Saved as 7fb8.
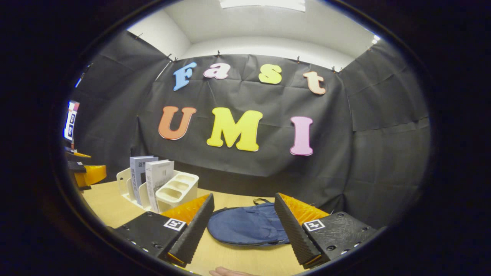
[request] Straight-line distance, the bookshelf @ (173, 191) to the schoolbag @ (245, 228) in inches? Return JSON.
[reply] {"answer_in": 12}
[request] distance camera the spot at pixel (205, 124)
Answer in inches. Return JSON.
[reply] {"answer_in": 32}
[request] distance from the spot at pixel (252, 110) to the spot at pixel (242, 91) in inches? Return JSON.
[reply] {"answer_in": 8}
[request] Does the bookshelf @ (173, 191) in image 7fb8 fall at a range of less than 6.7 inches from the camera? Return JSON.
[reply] {"answer": false}
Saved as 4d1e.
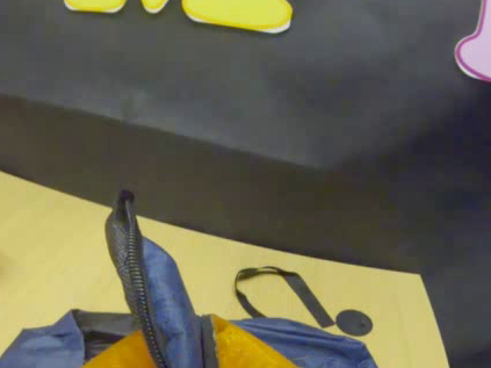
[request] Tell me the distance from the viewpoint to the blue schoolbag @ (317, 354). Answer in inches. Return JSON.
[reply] {"answer_in": 13}
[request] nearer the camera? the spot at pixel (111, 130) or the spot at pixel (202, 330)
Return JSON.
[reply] {"answer": "spot at pixel (202, 330)"}
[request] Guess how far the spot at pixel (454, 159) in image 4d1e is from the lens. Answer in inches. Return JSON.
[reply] {"answer_in": 17}
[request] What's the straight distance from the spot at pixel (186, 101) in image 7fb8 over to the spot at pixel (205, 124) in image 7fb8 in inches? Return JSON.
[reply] {"answer_in": 12}
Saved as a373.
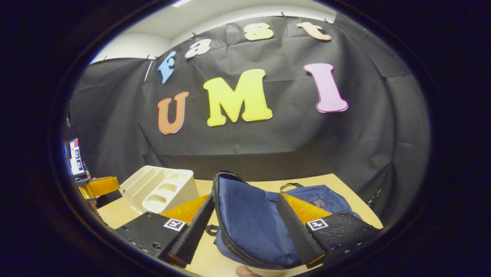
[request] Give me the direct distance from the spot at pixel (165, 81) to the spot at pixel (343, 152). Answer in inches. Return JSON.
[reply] {"answer_in": 50}
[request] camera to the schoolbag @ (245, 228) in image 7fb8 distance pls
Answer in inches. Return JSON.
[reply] {"answer_in": 13}
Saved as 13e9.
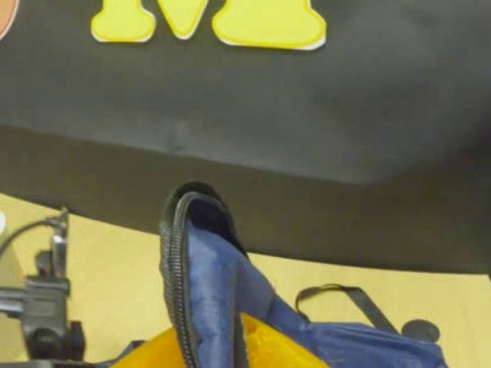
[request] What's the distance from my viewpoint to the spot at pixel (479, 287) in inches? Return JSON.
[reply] {"answer_in": 21}
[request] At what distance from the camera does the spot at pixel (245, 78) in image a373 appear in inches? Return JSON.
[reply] {"answer_in": 22}
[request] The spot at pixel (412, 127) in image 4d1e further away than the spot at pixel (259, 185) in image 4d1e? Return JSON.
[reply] {"answer": false}
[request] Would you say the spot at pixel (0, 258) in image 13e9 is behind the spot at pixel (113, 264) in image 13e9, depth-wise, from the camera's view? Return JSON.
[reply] {"answer": false}
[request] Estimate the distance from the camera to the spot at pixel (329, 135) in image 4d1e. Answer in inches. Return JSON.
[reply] {"answer_in": 18}
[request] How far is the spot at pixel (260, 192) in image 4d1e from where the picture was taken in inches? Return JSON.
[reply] {"answer_in": 21}
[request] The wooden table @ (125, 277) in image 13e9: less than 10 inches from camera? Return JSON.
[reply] {"answer": false}
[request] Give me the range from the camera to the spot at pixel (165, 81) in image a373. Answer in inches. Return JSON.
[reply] {"answer_in": 27}
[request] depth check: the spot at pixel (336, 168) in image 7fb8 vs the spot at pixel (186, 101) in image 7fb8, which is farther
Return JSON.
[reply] {"answer": "spot at pixel (186, 101) in image 7fb8"}
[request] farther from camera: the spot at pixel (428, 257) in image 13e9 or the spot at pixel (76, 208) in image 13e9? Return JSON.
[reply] {"answer": "spot at pixel (76, 208) in image 13e9"}
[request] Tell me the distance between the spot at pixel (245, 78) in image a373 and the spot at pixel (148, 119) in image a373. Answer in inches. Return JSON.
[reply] {"answer_in": 32}
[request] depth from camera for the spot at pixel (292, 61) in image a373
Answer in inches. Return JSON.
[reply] {"answer_in": 19}
